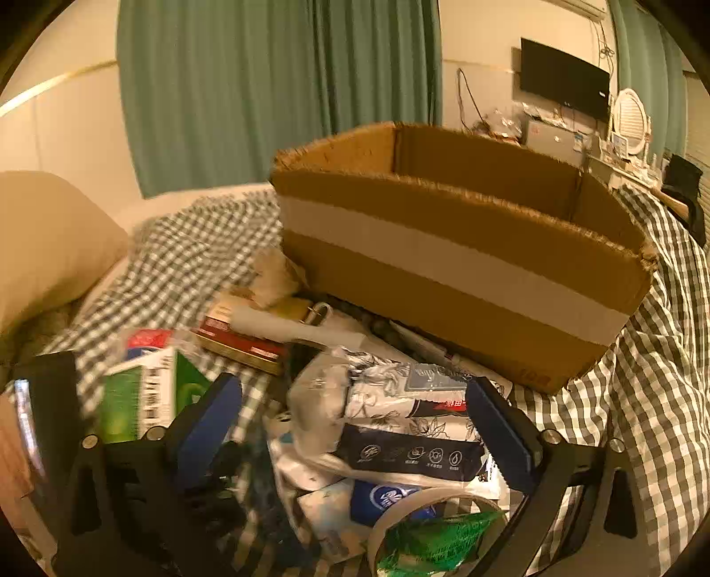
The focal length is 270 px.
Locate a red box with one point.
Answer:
(240,342)

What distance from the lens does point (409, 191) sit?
5.47 inches

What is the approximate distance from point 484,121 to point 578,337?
1755mm

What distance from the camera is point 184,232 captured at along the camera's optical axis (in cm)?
40.2

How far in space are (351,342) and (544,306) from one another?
0.429ft

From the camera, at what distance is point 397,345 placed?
217 mm

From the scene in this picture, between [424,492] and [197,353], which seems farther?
[197,353]

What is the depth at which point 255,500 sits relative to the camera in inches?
5.59

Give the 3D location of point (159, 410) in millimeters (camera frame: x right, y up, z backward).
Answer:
(-116, -67, -122)

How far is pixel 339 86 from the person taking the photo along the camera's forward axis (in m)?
1.622

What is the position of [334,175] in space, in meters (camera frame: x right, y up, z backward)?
(-0.012, 0.075, -0.156)

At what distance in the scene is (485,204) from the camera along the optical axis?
0.402ft

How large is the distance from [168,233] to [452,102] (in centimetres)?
194.4

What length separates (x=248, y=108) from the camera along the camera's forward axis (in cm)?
107.8

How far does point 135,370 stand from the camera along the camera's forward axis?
0.138 meters

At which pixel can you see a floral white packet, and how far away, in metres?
(400, 400), 0.146 metres

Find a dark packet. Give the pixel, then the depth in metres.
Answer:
[413,453], 0.137 metres

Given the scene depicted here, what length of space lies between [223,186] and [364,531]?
136.2 centimetres

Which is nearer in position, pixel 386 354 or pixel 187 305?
pixel 386 354

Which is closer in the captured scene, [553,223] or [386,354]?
[553,223]

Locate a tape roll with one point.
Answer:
[444,524]

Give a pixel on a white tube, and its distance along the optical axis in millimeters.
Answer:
[302, 329], 209 millimeters

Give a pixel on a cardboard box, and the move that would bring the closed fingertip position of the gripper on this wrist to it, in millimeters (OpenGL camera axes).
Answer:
[466,262], offset (63, 57, -18)
